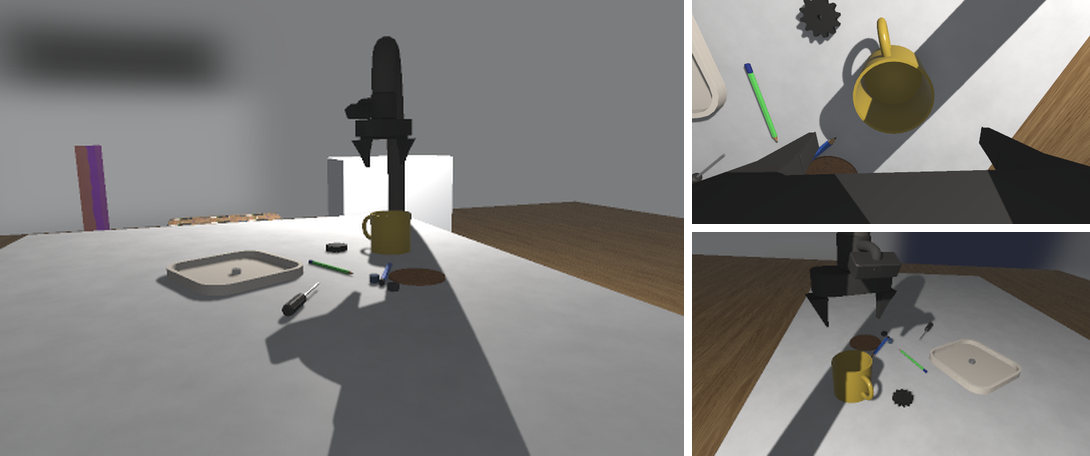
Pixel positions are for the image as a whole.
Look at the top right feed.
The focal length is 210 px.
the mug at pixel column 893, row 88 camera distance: 30.3 centimeters
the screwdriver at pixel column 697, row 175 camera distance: 36.9 centimeters
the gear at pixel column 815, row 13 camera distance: 25.1 centimeters
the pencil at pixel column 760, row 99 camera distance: 30.8 centimeters
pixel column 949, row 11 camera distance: 26.1 centimeters
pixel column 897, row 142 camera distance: 35.0 centimeters
